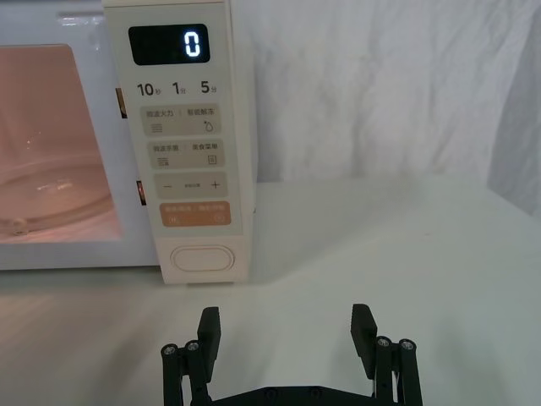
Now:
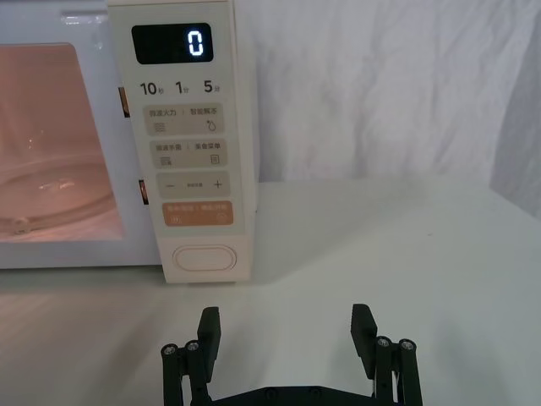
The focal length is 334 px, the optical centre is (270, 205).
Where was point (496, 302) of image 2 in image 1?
[493, 301]
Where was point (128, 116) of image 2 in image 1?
[125, 117]
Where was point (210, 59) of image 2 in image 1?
[207, 60]
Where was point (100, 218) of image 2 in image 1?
[98, 219]
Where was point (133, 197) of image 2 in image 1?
[131, 198]
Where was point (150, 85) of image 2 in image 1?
[147, 85]
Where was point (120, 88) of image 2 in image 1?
[117, 89]
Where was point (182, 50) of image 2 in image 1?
[179, 51]
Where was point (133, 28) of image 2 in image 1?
[130, 29]
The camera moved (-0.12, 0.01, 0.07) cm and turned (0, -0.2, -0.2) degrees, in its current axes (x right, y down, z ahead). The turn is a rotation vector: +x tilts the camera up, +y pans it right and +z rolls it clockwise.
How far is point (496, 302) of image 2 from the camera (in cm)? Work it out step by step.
In image 1: (493, 301)
Lens distortion: small
With the camera's turn undone = (493, 301) rotated by (0, 0.2, 0.2) degrees = (494, 302)
Disparity in x = 494 - 496 = -2 px, too small to triangulate
Estimated depth ≈ 29.9 cm
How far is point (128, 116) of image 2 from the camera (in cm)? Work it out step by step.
In image 1: (125, 117)
Lens distortion: small
With the camera's turn undone = (125, 117) rotated by (0, 0.2, 0.2) degrees = (127, 117)
Disparity in x = 127 - 128 = -1 px, too small to triangulate
Estimated depth ≈ 24.4 cm
